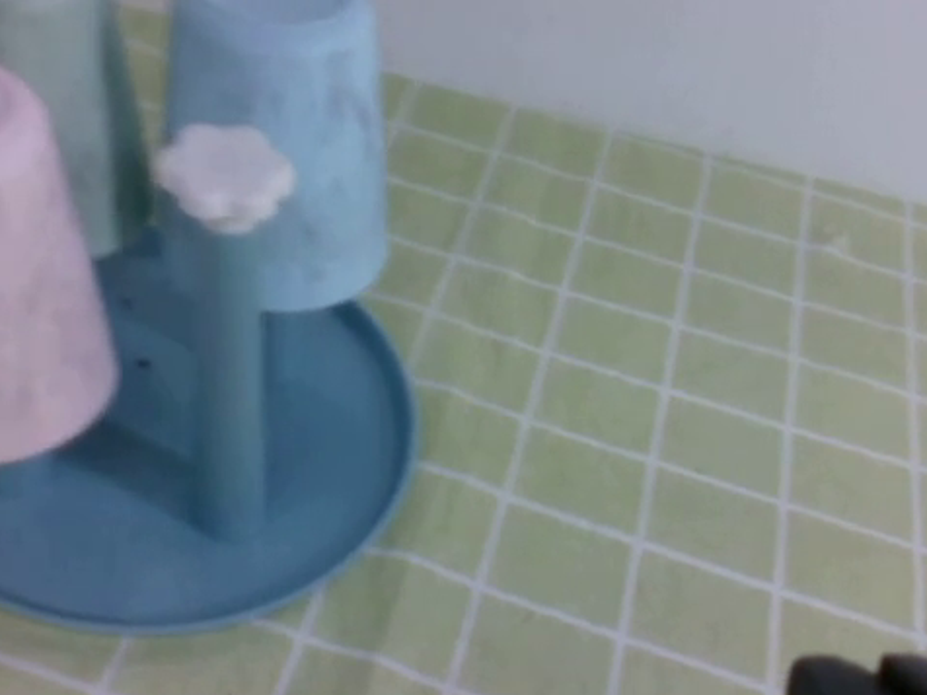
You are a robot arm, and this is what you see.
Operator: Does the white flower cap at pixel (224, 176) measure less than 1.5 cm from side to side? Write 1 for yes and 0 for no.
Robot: 0
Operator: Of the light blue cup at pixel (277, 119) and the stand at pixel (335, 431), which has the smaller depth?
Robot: light blue cup
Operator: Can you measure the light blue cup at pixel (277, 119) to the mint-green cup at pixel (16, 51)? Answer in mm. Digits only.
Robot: 72
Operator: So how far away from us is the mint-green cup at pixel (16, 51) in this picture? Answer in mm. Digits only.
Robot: 323
